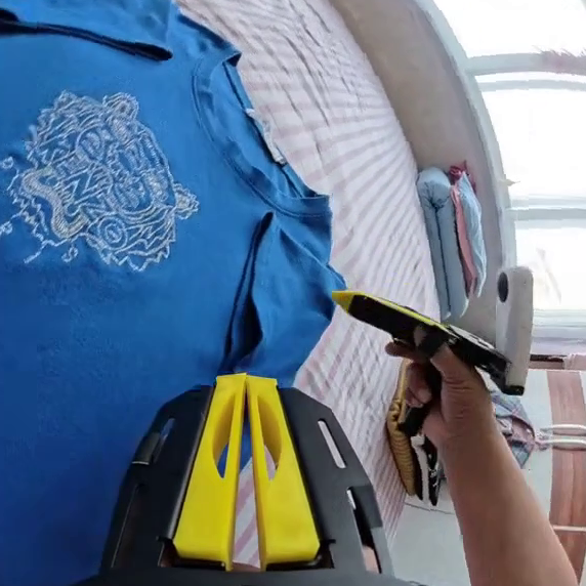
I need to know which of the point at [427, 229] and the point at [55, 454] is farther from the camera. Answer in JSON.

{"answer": "point at [427, 229]"}

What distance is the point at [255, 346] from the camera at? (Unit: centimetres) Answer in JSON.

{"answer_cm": 32.0}

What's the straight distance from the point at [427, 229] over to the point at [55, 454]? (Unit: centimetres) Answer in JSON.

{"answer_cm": 164.1}

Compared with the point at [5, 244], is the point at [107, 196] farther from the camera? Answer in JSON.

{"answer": true}

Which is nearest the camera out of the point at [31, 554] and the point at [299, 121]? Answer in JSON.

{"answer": "point at [31, 554]"}

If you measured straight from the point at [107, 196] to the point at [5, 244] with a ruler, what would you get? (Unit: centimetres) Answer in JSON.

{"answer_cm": 9.2}

